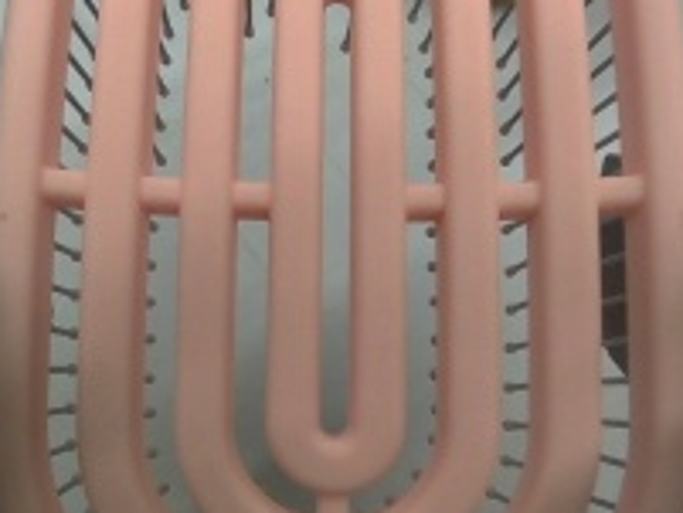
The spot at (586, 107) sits 78 millimeters from the camera.
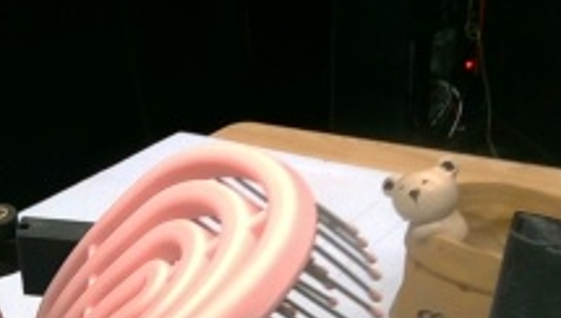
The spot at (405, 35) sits 1679 millimeters from the camera.
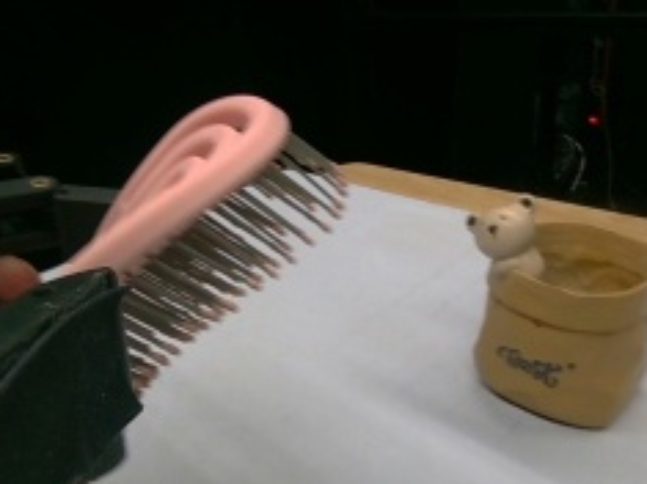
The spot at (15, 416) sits 65 millimeters from the camera.
